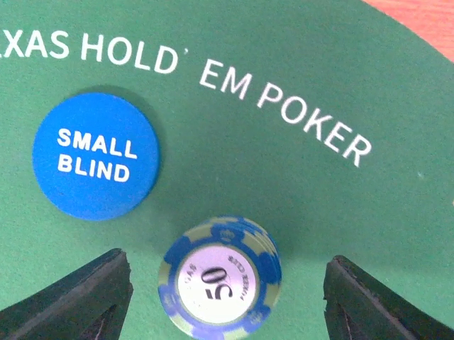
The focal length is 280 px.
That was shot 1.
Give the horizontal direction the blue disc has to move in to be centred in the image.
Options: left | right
right
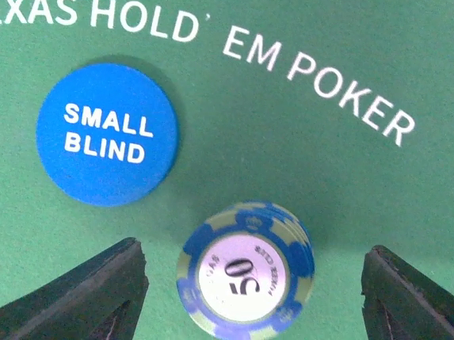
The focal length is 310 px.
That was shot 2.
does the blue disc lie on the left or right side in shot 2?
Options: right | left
left
